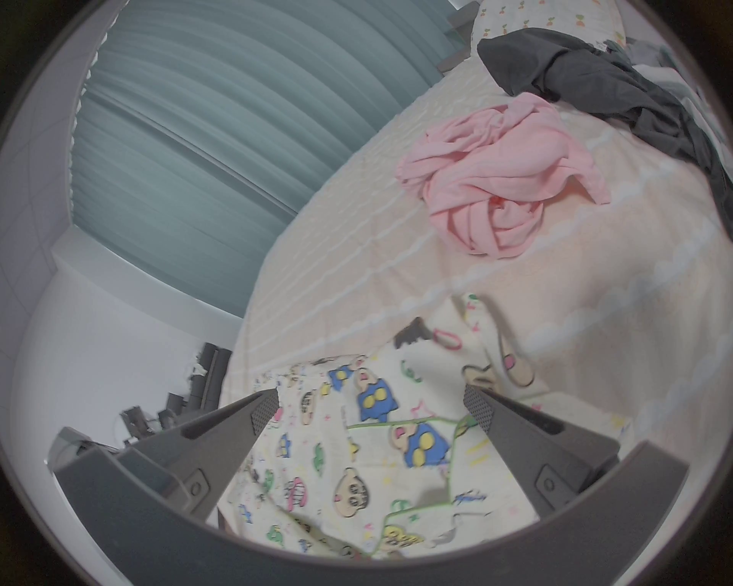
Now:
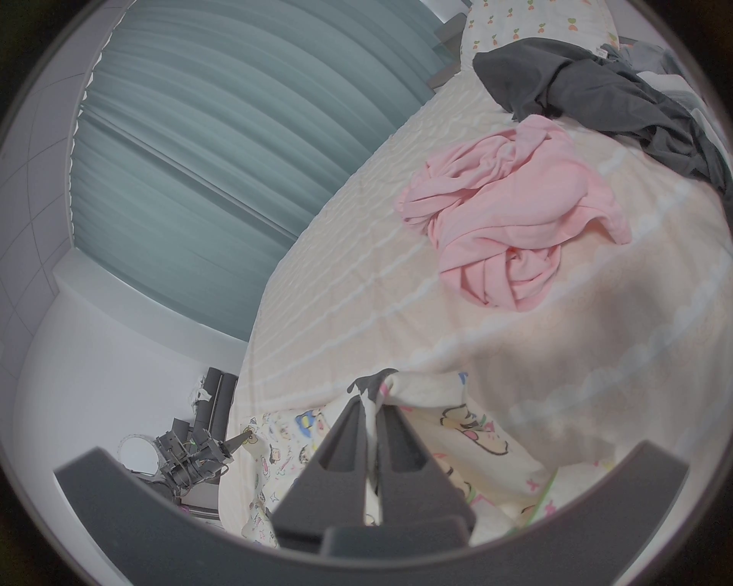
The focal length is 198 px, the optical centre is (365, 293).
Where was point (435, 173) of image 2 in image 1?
[432, 139]
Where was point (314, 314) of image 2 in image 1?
[312, 279]
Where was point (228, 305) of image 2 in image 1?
[225, 280]
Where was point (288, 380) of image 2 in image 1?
[283, 342]
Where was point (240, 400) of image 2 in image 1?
[234, 369]
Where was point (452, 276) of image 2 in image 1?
[439, 219]
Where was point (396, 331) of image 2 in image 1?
[389, 284]
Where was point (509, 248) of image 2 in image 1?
[492, 197]
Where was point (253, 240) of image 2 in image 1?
[253, 215]
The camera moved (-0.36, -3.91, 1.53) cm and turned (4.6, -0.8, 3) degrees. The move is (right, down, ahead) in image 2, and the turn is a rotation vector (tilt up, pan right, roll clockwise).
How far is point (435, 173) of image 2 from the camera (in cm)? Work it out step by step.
In image 1: (432, 139)
Lens distortion: too large to triangulate
Depth by eye: about 19.5 cm
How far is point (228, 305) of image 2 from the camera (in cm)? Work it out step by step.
In image 1: (225, 280)
Lens distortion: too large to triangulate
Depth by eye: about 173.1 cm
